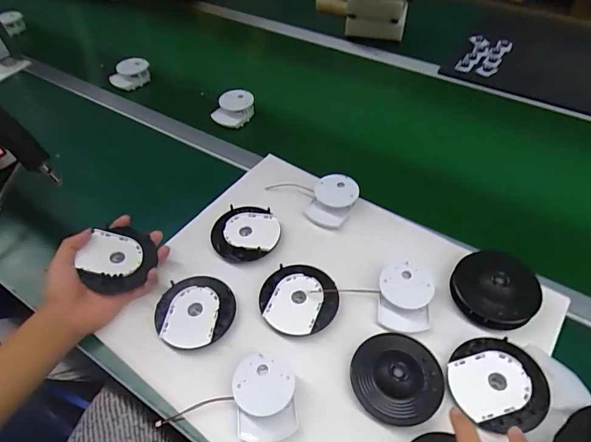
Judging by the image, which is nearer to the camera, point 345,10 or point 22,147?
point 22,147

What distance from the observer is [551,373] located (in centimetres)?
43.1

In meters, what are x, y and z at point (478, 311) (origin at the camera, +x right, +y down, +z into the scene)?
(0.213, 0.105, 0.469)

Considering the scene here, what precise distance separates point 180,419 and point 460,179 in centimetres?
75.0

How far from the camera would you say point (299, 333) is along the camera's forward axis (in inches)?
18.60

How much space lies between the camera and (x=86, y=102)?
2.706 ft

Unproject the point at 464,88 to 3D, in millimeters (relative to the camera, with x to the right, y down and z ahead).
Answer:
(342, -268, 811)

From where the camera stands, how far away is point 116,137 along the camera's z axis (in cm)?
79.1

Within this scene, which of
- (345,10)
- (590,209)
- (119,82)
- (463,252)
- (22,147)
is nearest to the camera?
(22,147)

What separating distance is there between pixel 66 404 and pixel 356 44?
1.042 metres

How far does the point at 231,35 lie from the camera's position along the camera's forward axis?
1.041m

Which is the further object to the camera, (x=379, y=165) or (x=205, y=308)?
(x=379, y=165)

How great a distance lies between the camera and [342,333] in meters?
0.470

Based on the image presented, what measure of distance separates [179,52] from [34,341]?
0.886 metres

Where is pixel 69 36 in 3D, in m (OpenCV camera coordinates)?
(-0.639, -0.523, 1.134)

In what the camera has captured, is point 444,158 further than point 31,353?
Yes

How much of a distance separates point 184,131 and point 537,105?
669mm

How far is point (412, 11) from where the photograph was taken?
36.65 inches

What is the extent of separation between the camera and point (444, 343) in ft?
1.531

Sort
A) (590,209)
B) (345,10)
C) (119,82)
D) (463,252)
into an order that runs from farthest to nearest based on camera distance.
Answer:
(345,10) > (119,82) > (590,209) > (463,252)

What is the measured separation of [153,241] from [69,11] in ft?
3.045

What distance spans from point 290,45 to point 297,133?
0.343 metres

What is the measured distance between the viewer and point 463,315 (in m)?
0.487
